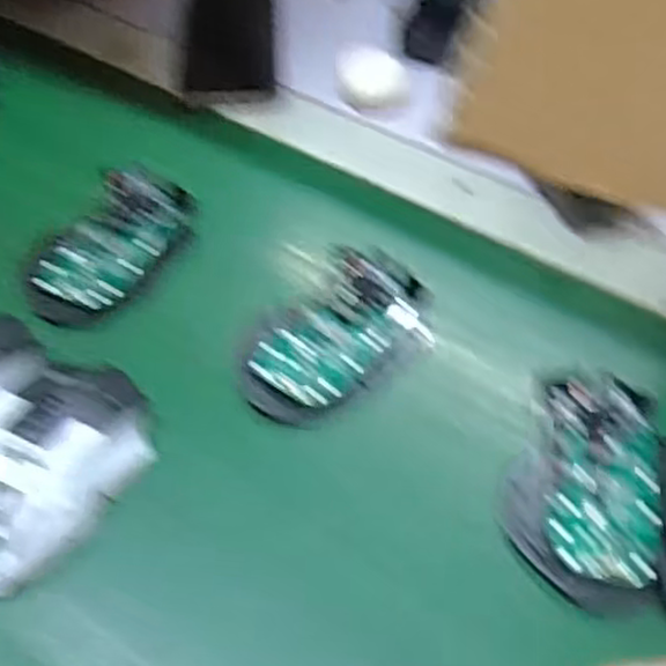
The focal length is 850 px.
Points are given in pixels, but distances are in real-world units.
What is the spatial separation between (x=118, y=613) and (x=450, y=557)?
0.14m

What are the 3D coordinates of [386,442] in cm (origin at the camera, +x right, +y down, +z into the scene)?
(2.6, 5.3, 41.2)

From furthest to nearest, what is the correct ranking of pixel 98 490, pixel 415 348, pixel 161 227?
pixel 161 227 > pixel 415 348 > pixel 98 490

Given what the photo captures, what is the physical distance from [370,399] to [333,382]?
0.067 feet

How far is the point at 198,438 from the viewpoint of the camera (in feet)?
1.33

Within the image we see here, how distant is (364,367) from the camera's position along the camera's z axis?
1.421 ft

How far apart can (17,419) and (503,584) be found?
22.0 centimetres

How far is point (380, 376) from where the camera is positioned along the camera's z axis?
1.420ft

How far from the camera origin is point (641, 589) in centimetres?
35.2

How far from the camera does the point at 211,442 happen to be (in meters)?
0.40

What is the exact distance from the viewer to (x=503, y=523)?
381 millimetres

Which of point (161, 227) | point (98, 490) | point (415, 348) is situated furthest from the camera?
point (161, 227)

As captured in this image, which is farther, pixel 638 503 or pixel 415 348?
pixel 415 348

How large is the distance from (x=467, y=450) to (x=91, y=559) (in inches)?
7.04

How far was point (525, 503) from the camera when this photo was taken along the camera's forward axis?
15.16 inches

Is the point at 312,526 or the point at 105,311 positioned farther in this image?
the point at 105,311

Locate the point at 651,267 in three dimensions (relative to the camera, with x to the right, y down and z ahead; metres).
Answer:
(0.183, -0.038, 0.487)

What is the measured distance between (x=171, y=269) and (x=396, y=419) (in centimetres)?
15.8

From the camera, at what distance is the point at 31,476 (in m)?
0.36

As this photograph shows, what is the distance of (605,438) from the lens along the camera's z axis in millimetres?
395

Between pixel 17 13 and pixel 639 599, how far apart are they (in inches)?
24.08

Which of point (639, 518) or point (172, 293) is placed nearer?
point (639, 518)

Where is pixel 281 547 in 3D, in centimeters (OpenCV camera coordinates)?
(-2.3, 9.4, 37.3)
